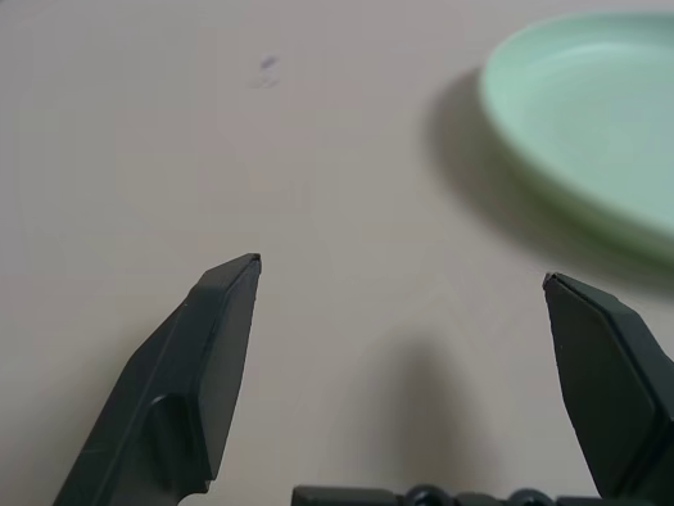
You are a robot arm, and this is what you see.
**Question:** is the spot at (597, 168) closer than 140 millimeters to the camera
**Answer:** No

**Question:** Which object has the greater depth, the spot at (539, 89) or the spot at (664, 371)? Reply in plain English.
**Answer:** Probably the spot at (539, 89).

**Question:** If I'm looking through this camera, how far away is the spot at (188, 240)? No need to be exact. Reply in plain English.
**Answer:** Estimated at 217 millimeters.

